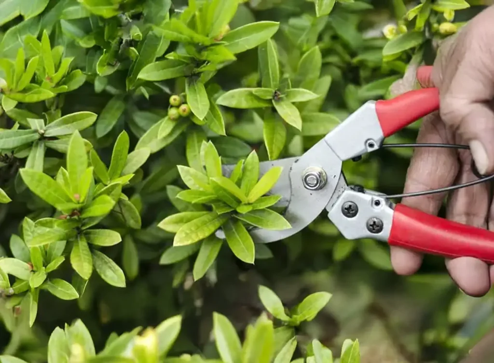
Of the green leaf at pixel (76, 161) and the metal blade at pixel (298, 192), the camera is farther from the metal blade.
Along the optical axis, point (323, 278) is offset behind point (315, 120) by 3.1 inches.
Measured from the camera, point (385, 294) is 17.8 inches away.
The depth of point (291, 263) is 17.1 inches.
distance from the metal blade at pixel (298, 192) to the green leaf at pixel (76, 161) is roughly 4.6 inches
